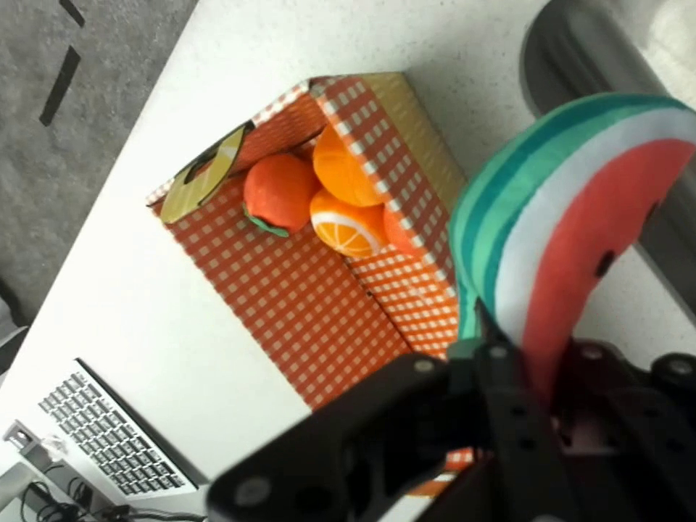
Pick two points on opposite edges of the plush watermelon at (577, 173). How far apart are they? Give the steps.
Actual size ≈ 6.3 cm
Edges: (492, 317), (626, 94)
Size in pixels = √((626 - 492)² + (317 - 94)²) = 260 px
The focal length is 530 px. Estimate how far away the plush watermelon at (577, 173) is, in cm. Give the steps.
Distance = focal length · actual size / size in pixels = 530 · 6.3 / 260 = 12.8 cm
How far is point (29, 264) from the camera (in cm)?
312.0
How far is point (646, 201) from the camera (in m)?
0.13
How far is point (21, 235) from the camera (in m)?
2.94
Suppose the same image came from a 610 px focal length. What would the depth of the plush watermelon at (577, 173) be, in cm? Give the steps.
Distance = focal length · actual size / size in pixels = 610 · 6.3 / 260 = 14.8 cm
